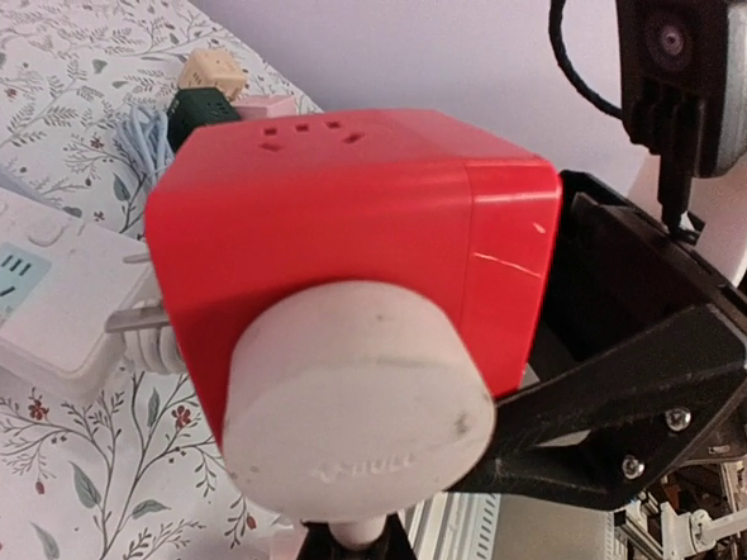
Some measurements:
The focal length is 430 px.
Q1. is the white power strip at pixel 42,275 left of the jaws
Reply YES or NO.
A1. YES

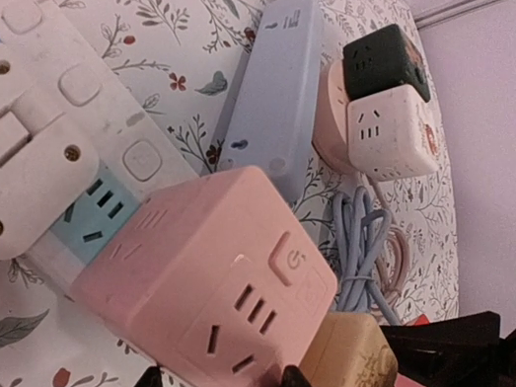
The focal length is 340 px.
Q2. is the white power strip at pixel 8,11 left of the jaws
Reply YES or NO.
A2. YES

